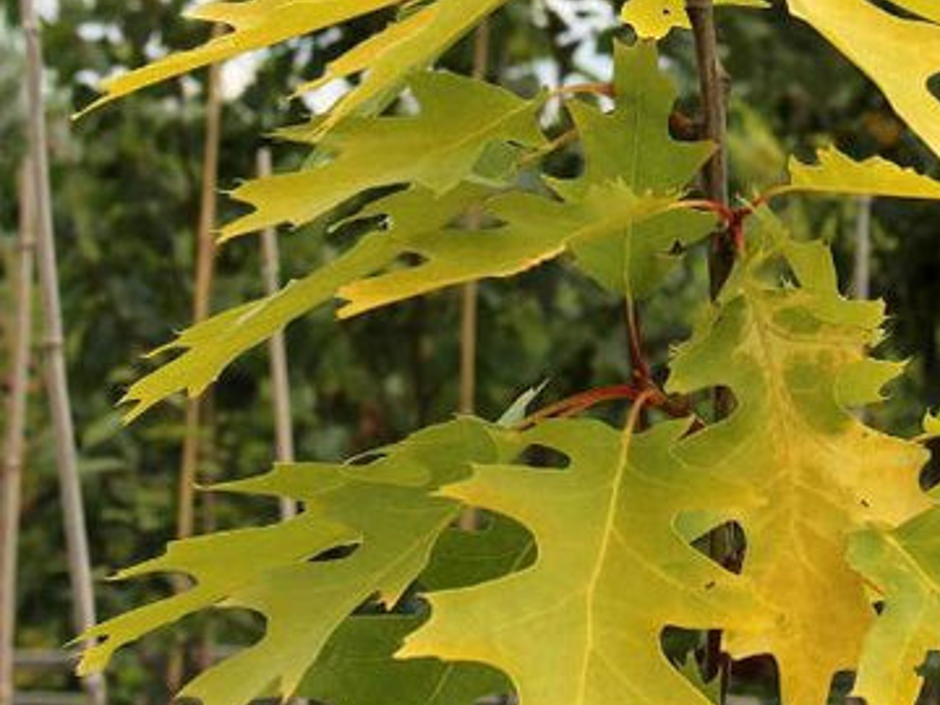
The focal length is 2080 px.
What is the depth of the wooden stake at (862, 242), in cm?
329.3
